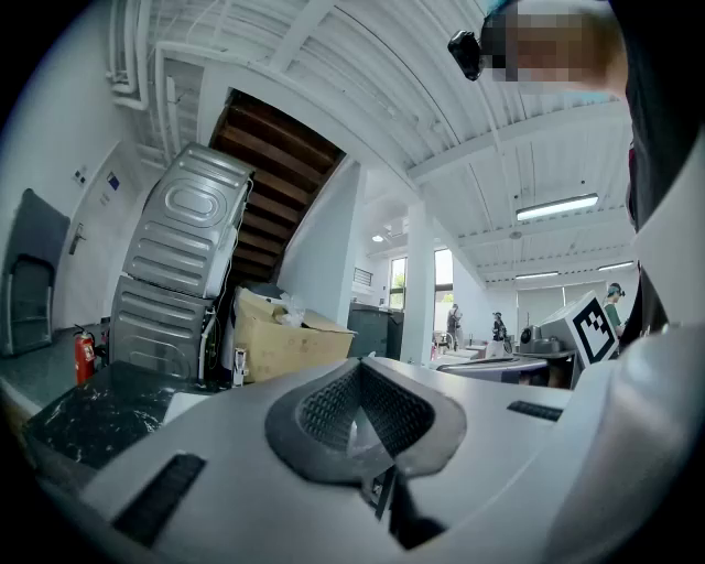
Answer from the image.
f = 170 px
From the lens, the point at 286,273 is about 230 cm away.
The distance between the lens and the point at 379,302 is 388 cm.
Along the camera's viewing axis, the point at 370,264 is 406 cm out.
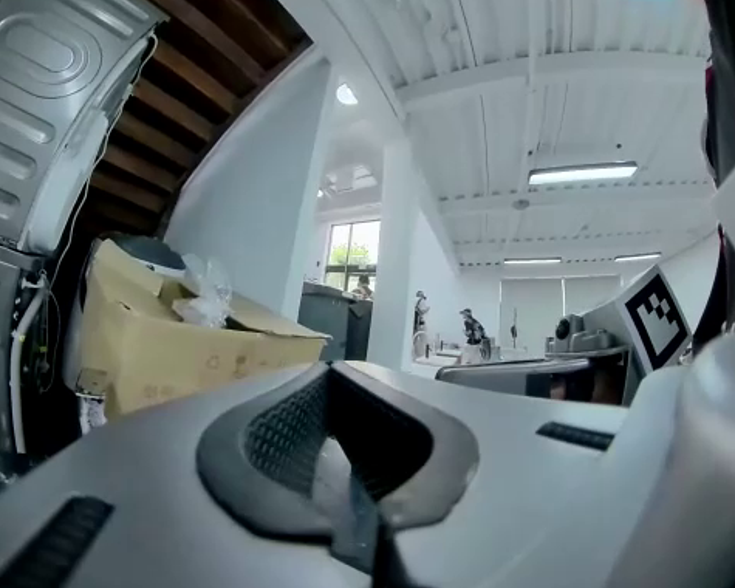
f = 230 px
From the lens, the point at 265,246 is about 97 cm away.
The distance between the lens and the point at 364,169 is 279 cm.
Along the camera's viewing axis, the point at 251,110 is 137 cm out.
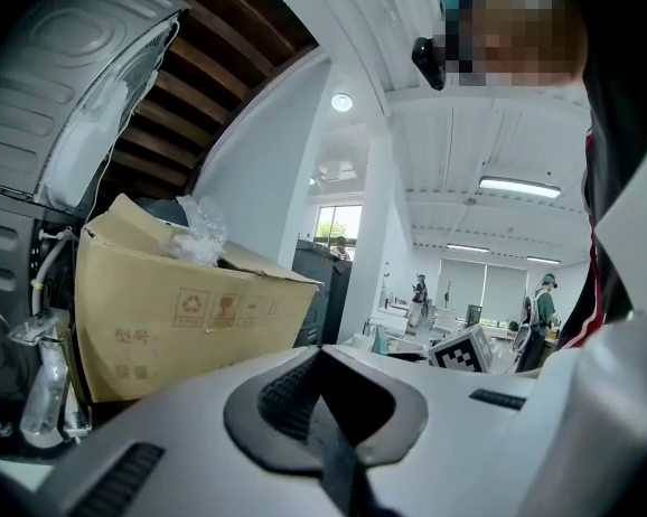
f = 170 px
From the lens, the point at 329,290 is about 137 cm away.
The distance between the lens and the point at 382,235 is 140 cm.
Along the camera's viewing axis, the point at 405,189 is 301 cm out.
